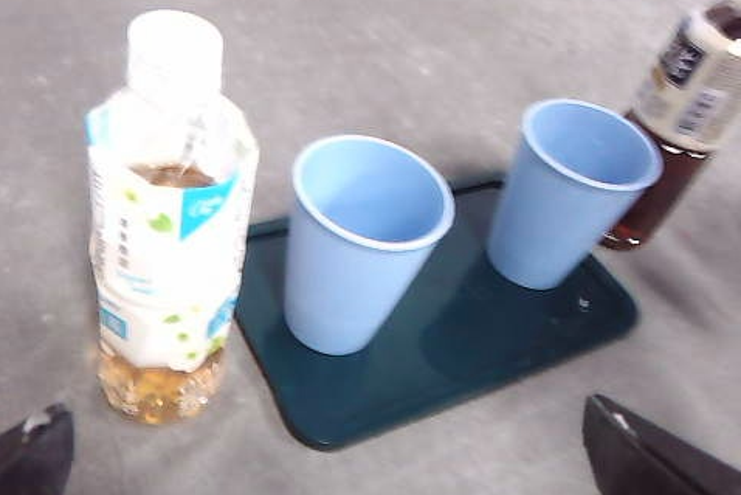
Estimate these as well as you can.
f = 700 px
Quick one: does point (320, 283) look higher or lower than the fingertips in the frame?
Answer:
Point (320, 283) is higher in the frame.
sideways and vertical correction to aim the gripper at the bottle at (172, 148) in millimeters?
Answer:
59 millimeters left and 16 millimeters up, roughly.
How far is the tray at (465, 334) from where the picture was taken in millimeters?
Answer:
It's roughly 443 millimeters from the lens.
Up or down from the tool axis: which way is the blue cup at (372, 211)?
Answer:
Move down.
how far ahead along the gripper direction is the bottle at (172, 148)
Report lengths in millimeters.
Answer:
The bottle at (172, 148) is 150 millimeters ahead.
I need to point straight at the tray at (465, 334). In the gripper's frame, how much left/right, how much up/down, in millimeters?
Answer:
Move the gripper 84 millimeters right and 134 millimeters down.
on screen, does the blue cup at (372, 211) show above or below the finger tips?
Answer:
In the 2D image, the blue cup at (372, 211) is above the finger tips.
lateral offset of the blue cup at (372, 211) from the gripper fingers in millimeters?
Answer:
For the blue cup at (372, 211): 23 millimeters right.
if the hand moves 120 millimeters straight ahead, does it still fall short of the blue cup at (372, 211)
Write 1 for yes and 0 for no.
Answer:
1
